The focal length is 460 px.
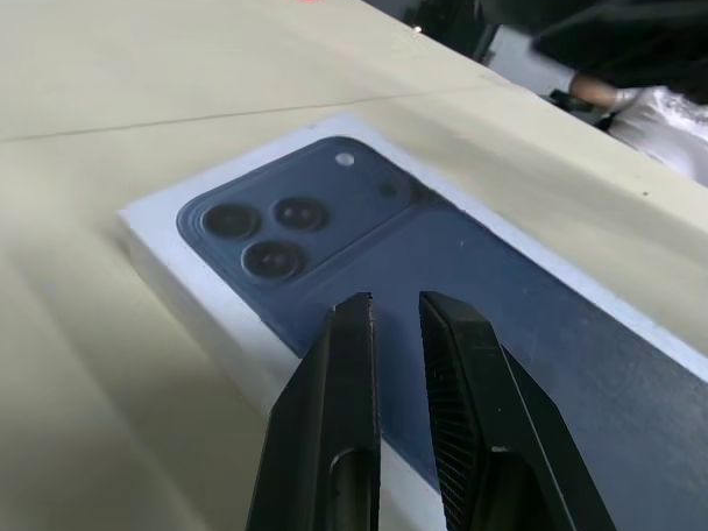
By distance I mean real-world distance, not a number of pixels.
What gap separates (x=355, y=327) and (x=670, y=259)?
318 mm

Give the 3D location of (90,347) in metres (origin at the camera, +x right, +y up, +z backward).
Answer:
(-0.075, -0.024, -0.130)

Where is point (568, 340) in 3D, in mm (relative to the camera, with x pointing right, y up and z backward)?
(61, -22, -131)

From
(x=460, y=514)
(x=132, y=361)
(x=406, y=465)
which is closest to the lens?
(x=460, y=514)

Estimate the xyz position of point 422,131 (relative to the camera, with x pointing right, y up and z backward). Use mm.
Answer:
(52, 103, -352)

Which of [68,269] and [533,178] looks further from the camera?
[533,178]

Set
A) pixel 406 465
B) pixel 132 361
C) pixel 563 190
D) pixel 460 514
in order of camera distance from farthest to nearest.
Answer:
pixel 563 190 > pixel 132 361 > pixel 406 465 > pixel 460 514

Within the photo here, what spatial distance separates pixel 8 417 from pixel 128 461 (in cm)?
3.2

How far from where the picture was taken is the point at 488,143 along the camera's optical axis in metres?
0.37

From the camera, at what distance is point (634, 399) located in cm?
12.1

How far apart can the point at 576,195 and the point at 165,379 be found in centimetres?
32.5

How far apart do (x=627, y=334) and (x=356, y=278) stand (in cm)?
8.5

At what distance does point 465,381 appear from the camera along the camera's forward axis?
6.7 centimetres

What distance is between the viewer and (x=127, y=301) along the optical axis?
0.476 ft

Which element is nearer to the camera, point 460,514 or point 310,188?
point 460,514

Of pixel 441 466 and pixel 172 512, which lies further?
pixel 172 512

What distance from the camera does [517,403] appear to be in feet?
0.21

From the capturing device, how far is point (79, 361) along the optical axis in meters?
0.13

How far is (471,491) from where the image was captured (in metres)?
0.06

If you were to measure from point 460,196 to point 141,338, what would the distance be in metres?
0.12

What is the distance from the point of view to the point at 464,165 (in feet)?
1.06

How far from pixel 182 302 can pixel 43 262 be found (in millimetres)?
54

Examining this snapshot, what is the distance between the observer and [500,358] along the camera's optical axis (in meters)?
0.07
